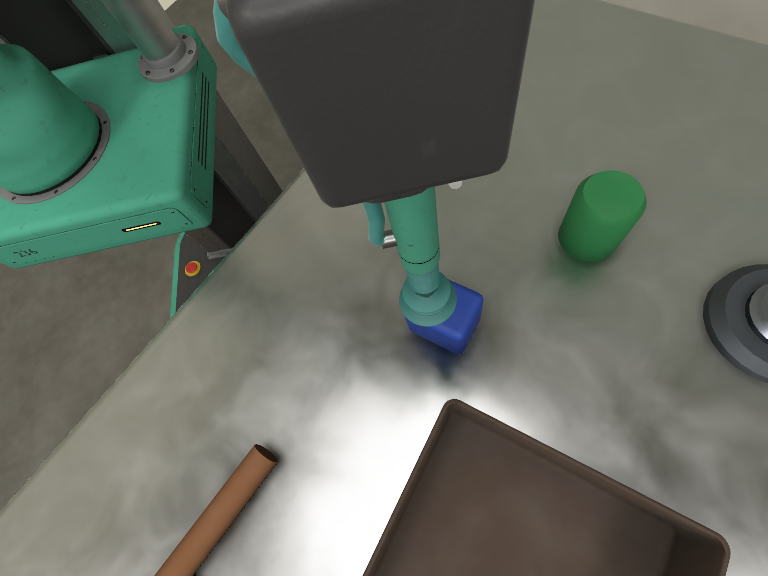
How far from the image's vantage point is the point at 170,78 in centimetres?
56.7

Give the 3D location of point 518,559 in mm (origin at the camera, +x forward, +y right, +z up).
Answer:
(266, 87, -176)

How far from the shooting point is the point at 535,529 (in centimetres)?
27.1

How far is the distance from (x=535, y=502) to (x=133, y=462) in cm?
31.5

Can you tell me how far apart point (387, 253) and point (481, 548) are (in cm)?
23.6

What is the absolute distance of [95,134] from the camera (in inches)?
21.13

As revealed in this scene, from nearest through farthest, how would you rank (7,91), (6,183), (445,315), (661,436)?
1. (445,315)
2. (661,436)
3. (7,91)
4. (6,183)

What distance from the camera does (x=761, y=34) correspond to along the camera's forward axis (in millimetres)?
1128

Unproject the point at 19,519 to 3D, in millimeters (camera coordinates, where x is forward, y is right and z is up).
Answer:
(337, -299, -190)

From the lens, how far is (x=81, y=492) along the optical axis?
337mm

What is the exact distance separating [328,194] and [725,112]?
1.521 feet

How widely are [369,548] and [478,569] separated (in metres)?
0.075

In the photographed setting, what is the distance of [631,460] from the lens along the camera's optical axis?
282 millimetres

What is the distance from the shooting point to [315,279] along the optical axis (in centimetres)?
37.6

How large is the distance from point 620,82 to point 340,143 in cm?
45.8

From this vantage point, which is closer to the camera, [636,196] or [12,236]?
[636,196]

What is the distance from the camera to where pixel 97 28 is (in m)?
0.585

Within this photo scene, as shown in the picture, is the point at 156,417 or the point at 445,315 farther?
the point at 156,417

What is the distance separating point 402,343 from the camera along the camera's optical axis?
13.37 inches

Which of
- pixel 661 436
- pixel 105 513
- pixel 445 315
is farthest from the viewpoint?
pixel 105 513

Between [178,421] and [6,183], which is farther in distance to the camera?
[6,183]

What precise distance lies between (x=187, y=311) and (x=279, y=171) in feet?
4.356

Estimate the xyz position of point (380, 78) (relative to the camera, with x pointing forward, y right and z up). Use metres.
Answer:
(0.047, 0.000, 0.024)
